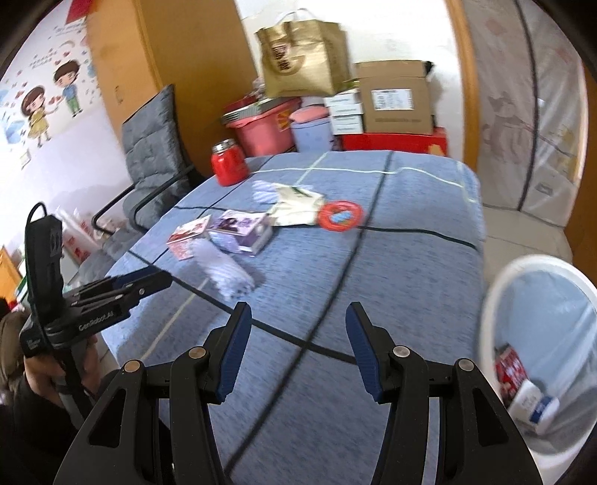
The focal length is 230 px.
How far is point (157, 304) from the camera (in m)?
0.262
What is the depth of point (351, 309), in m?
0.111
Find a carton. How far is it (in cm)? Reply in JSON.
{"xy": [394, 90], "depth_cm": 56.4}
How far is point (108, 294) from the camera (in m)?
0.146
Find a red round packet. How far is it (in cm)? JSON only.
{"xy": [338, 216], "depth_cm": 23.8}
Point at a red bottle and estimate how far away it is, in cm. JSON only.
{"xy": [231, 169], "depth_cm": 49.6}
